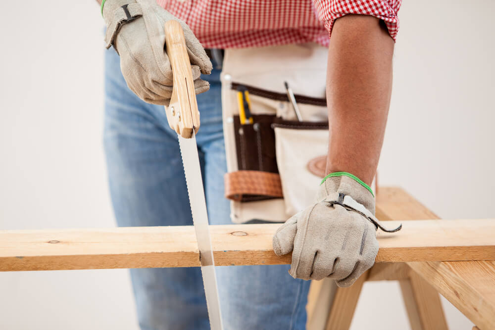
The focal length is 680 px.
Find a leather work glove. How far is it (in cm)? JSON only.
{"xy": [332, 232], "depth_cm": 90.3}
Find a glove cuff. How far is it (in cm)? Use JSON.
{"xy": [347, 189], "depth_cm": 94.0}
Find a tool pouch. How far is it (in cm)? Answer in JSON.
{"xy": [274, 129], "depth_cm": 120.2}
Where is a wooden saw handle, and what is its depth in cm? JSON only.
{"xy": [181, 83], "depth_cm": 88.2}
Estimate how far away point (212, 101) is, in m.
1.230
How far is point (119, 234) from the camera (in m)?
1.006
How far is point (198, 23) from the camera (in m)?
1.117
